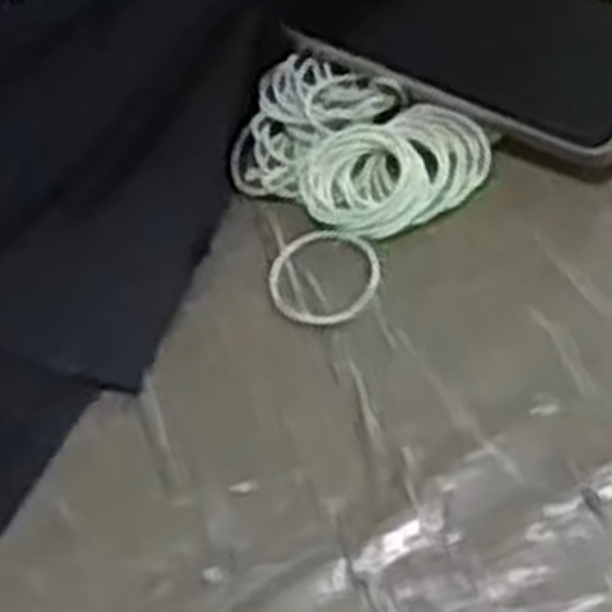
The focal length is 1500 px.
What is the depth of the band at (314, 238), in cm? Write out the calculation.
Opposite edges: (266, 276), (382, 276)
Real size ≈ 4.3 cm
Size in pixels = 382 − 266 = 116 px
Depth = focal length × real size / size in pixels = 1500 × 4.3 / 116 = 55.6 cm
